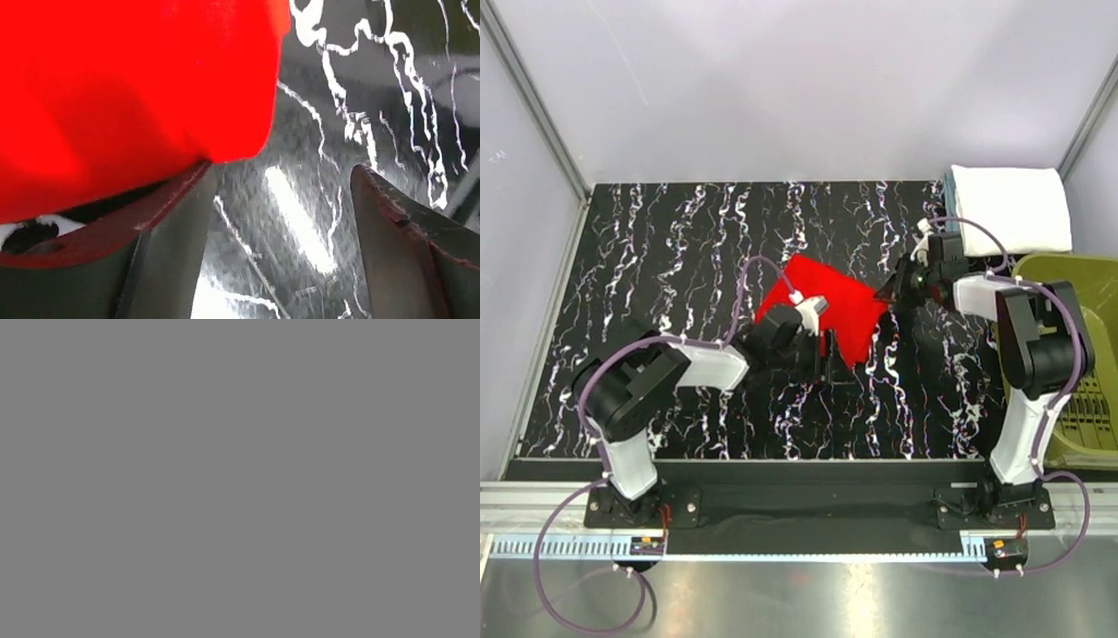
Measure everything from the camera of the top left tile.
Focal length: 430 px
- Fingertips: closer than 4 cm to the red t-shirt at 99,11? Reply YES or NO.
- NO
